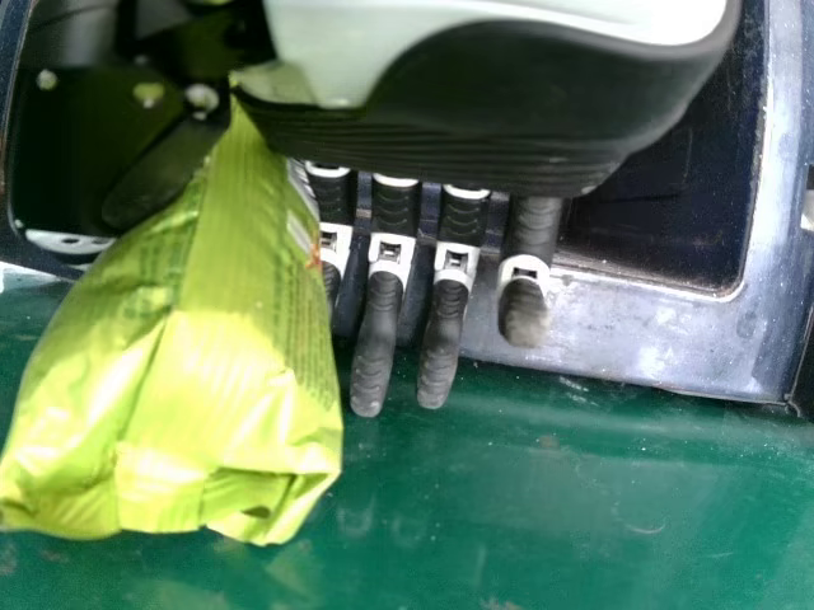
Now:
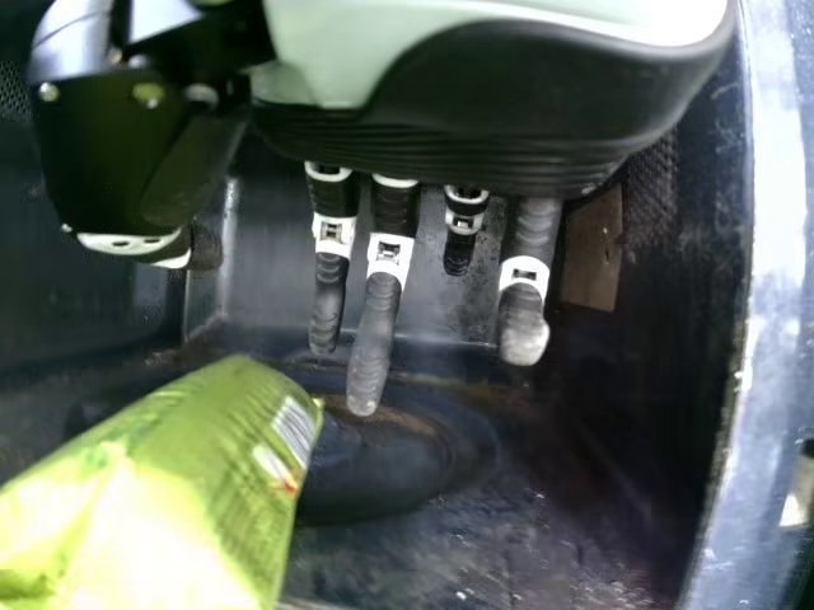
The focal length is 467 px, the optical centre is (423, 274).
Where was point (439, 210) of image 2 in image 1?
hidden
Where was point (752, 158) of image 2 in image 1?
out of view
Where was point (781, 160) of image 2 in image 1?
out of view
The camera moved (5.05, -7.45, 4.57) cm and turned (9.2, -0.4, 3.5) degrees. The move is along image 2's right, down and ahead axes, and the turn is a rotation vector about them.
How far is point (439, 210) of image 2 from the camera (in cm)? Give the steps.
In image 1: hidden, so can't triangulate
Depth ~ 40.5 cm
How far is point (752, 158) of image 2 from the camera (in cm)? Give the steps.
In image 1: out of view, so can't triangulate
Depth ~ 9.1 cm
